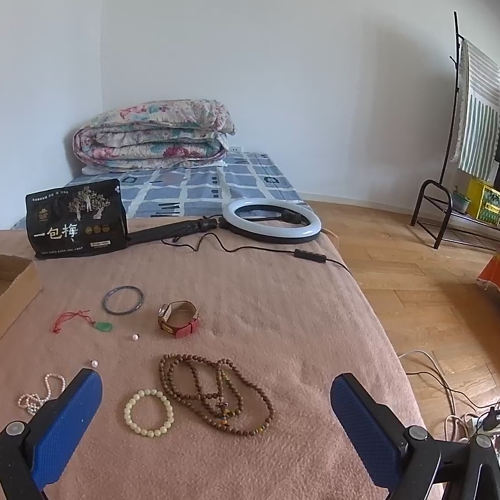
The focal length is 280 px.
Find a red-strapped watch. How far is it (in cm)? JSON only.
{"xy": [172, 307], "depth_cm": 41.8}
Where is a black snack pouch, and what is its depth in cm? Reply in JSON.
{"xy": [77, 220], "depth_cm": 54.1}
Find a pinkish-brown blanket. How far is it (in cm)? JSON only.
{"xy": [197, 492], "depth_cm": 22.1}
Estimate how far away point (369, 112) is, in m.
1.31
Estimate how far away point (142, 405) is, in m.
0.30
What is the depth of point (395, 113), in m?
1.28
